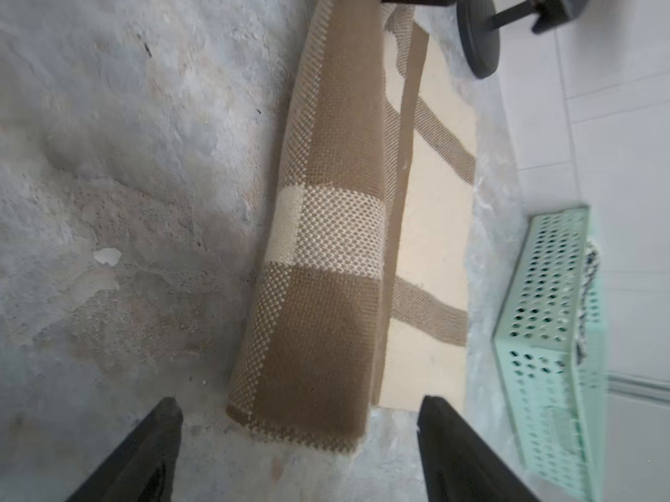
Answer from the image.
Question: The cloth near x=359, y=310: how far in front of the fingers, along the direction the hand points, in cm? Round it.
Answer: 4 centimetres

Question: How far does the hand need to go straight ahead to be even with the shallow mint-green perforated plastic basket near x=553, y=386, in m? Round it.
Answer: 0.20 metres

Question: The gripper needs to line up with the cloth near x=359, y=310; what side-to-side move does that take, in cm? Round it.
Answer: right by 2 centimetres

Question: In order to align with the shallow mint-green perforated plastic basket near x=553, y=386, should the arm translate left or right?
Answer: right

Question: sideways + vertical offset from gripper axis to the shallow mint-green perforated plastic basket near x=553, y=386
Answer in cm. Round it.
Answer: right by 29 centimetres; down by 25 centimetres

